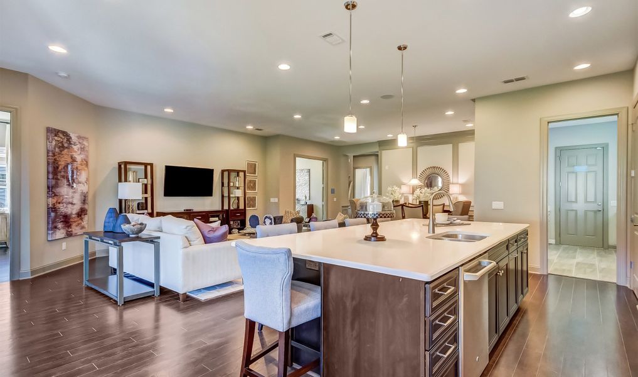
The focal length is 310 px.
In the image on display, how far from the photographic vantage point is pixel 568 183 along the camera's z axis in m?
7.13

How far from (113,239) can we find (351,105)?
4403 mm

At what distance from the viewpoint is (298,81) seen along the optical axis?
461 centimetres

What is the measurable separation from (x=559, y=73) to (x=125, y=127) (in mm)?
7535

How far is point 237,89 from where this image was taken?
4.97 meters

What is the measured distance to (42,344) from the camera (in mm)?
2549

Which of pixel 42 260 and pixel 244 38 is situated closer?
pixel 244 38

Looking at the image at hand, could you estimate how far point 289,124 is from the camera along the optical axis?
7535 mm

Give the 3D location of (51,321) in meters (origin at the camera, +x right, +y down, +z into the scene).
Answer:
(-2.56, 1.27, 3.00)

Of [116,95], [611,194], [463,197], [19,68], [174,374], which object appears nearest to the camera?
[174,374]

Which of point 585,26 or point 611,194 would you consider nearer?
point 585,26

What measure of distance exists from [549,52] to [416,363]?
386 centimetres

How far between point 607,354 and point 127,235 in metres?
4.75

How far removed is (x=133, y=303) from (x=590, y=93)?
6.51 m

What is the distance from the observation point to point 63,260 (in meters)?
5.20

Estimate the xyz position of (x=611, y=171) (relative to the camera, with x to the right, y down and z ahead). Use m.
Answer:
(6.23, -0.37, 6.64)

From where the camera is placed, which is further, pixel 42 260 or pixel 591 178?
pixel 591 178

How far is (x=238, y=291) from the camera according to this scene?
3918 millimetres

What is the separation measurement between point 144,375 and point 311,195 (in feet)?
31.6

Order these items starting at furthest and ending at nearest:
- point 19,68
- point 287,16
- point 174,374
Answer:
point 19,68 > point 287,16 > point 174,374

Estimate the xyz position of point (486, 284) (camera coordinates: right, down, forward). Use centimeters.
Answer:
(113, 65, 211)

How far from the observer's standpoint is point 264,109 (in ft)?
20.1

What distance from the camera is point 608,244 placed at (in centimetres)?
672
